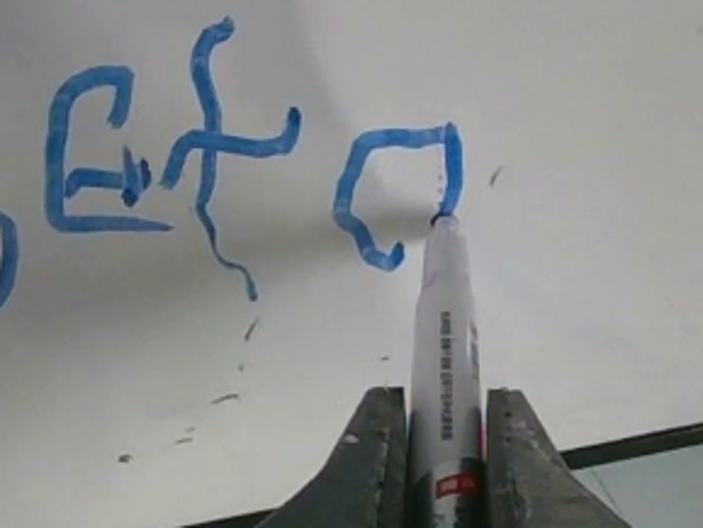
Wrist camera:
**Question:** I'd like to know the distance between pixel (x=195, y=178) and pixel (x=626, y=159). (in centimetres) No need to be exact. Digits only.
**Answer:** 8

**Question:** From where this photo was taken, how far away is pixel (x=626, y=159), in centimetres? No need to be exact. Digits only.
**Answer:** 20

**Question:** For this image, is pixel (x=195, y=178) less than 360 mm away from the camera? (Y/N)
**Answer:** Y

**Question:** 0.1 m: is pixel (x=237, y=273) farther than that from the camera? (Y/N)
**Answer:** Y

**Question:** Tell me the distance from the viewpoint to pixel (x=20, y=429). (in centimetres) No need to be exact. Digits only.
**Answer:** 23

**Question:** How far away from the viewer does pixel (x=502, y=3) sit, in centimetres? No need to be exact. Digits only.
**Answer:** 19

